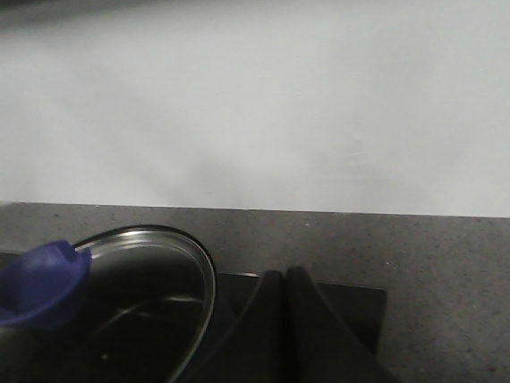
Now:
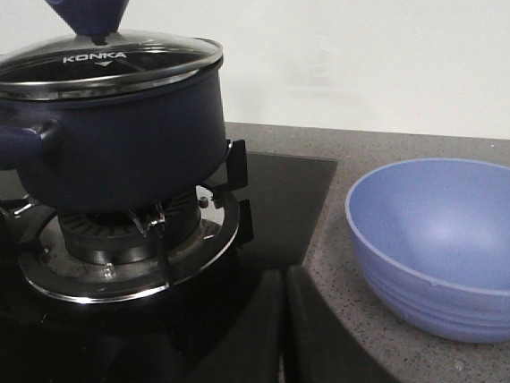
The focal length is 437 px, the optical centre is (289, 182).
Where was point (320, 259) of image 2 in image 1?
out of view
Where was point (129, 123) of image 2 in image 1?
out of view
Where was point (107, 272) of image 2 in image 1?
out of view
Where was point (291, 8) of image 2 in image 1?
[304, 101]
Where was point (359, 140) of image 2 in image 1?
[410, 241]
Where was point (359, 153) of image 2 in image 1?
[411, 269]
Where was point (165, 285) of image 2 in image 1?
out of view
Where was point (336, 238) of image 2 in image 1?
out of view
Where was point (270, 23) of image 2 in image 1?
[283, 119]
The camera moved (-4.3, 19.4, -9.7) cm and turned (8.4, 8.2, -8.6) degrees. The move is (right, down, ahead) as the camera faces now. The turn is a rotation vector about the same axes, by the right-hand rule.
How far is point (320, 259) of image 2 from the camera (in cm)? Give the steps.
Same point in image 1: out of view, so can't triangulate
Depth by eye ~ 35.4 cm
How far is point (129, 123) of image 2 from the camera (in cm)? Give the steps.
Same point in image 1: out of view, so can't triangulate
Depth by eye ~ 27.4 cm
